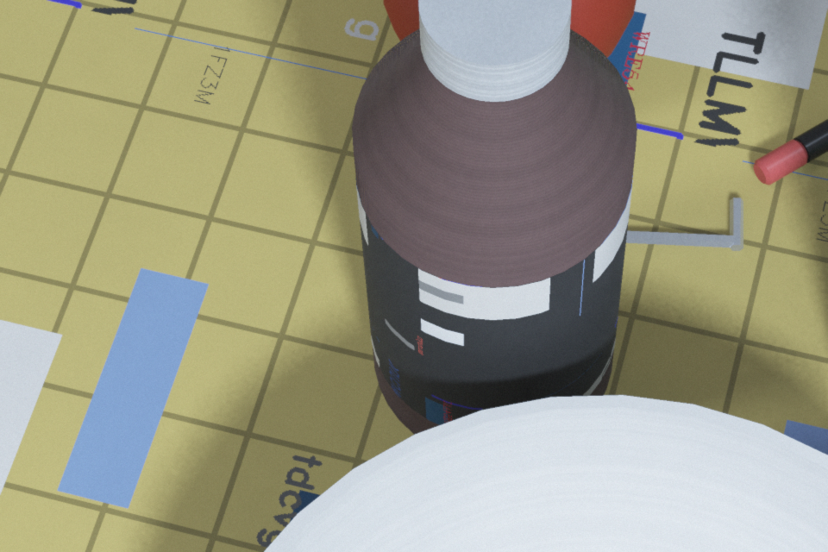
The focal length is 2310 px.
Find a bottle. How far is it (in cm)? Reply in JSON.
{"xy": [492, 209], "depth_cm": 47.5}
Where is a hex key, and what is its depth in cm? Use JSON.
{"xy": [699, 239], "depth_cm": 59.9}
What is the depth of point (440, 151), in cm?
47.1
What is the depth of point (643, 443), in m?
0.53
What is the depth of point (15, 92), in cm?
63.0
